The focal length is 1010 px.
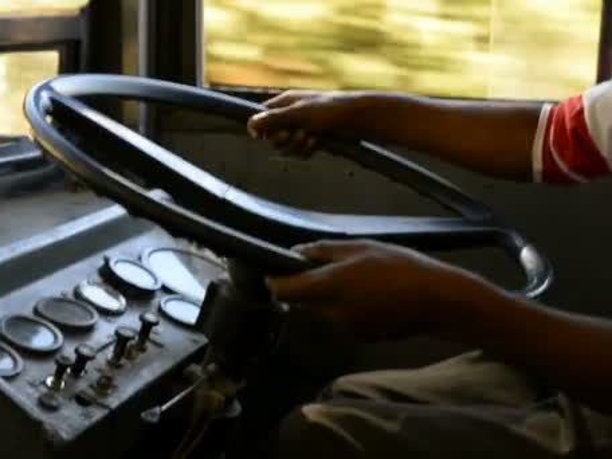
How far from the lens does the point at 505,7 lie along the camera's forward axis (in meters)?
1.77

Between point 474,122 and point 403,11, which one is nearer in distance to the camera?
point 474,122

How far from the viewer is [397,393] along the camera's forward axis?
3.75ft

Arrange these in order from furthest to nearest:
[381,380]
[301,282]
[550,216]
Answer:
[550,216] → [381,380] → [301,282]

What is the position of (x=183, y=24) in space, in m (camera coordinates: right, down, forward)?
(-0.24, -0.40, 1.97)

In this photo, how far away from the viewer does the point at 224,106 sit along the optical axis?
1348 mm

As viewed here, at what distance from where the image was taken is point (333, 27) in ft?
6.18

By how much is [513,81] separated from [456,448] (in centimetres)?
97

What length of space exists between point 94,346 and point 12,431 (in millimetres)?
188

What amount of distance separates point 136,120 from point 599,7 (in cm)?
86

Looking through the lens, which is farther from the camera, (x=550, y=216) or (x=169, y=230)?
(x=550, y=216)

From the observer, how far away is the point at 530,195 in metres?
1.79

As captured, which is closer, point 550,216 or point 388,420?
point 388,420

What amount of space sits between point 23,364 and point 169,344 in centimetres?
21

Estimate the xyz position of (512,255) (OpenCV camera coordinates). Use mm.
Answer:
(253, 32, 1251)

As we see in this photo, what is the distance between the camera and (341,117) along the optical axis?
133 cm

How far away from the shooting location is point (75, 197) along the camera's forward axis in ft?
6.15

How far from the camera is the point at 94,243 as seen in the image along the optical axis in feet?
5.00

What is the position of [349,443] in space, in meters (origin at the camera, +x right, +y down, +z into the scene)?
(0.04, 0.21, 1.01)

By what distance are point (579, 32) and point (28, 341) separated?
1066 millimetres

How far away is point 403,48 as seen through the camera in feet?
6.05

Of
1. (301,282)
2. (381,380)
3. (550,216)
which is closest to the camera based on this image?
(301,282)

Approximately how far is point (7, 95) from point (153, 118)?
0.28 meters
